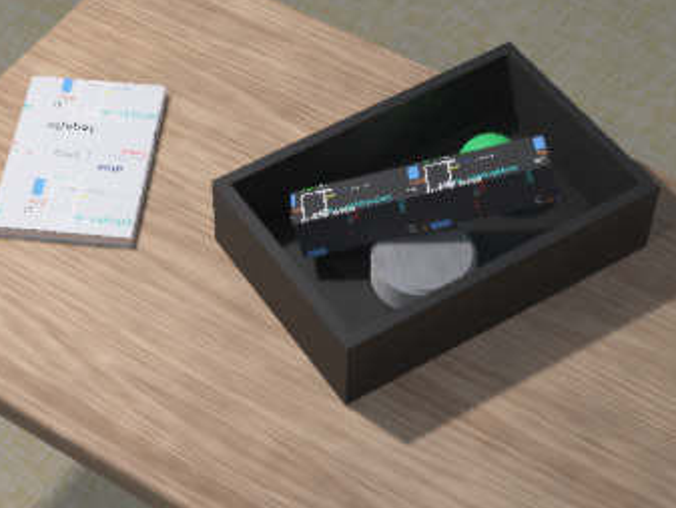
Do you think the spot at pixel (414, 33) or the can at (420, 264) is closer to the camera?
Answer: The can at (420, 264).
Who is nearer to the camera, the book at (79, 163) or the spot at pixel (584, 93)?
Answer: The book at (79, 163).
How far is it from the book at (79, 163) over to the box at (424, 195)? Measure in feet.
Answer: 1.0 ft.
Can you tell how far the spot at pixel (309, 141) is from the camera? Measure in feet.
Answer: 4.6 ft.
For the log: distance between the spot at pixel (430, 25) and the can at (420, 264)? Measure in feet.
Answer: 4.4 ft.
Please tell me the depth of the spot at pixel (430, 25) as seen from the camera. Measure in feet.
Answer: 8.7 ft.
